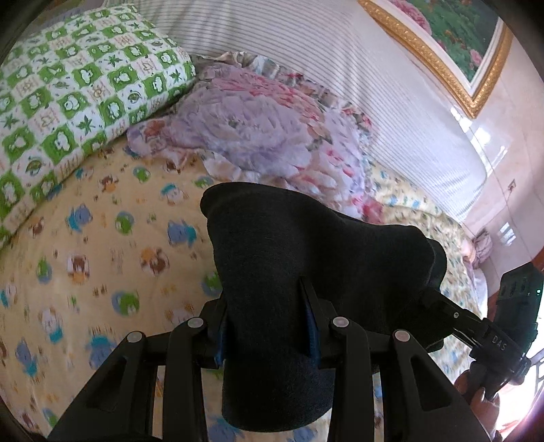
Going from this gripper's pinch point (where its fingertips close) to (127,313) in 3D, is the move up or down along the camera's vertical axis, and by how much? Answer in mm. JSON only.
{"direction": "down", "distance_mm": 39}

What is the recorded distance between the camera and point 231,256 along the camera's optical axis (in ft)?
0.355

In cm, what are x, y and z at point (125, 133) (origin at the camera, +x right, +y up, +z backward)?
(-22.6, 15.2, -25.2)

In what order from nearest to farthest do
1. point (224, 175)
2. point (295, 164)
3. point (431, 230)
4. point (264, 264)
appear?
1. point (264, 264)
2. point (224, 175)
3. point (295, 164)
4. point (431, 230)

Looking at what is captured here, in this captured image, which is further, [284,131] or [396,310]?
[284,131]

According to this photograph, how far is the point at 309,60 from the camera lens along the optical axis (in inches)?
12.67

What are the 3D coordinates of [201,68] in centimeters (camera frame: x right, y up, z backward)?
(-13.3, 32.4, -31.7)

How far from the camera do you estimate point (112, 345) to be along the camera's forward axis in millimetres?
117

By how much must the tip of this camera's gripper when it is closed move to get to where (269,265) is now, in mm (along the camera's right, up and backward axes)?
(1, 16, 26)

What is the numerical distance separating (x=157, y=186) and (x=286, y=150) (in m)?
0.190

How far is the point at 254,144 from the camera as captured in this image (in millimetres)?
290

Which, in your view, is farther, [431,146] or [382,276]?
[431,146]

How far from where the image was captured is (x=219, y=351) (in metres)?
0.064

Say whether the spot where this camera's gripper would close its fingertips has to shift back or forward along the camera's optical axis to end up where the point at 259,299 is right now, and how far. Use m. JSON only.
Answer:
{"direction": "back", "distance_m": 0.036}

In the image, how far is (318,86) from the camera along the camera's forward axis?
14.17 inches

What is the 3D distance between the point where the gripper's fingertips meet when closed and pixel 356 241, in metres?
0.066

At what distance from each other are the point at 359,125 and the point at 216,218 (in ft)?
1.533

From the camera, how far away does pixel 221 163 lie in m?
0.282

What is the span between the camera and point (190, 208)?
23.4cm

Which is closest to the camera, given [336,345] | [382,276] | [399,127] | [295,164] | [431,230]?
[336,345]

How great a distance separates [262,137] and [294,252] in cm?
23.0

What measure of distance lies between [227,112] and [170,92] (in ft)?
0.419

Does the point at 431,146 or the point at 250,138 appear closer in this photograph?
the point at 250,138

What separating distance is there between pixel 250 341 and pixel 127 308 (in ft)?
0.425

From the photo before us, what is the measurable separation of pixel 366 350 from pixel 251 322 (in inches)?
2.04

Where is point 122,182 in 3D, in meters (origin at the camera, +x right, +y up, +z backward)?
(-0.181, 0.058, -0.211)

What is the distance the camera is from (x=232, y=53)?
0.305 m
